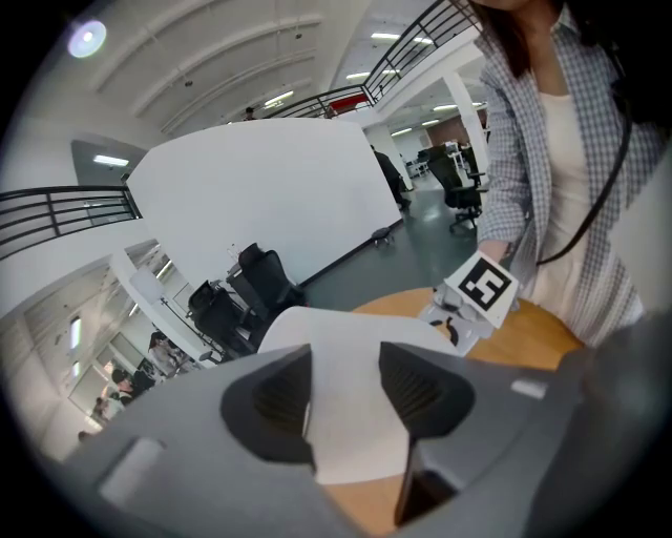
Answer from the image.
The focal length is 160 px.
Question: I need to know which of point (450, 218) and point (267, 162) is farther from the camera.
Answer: point (450, 218)

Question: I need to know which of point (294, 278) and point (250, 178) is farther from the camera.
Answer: point (294, 278)

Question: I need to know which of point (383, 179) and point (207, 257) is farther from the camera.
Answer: point (383, 179)

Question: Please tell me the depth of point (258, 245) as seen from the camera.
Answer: ~2.14 m

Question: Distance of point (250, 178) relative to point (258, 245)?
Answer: ~0.95 m

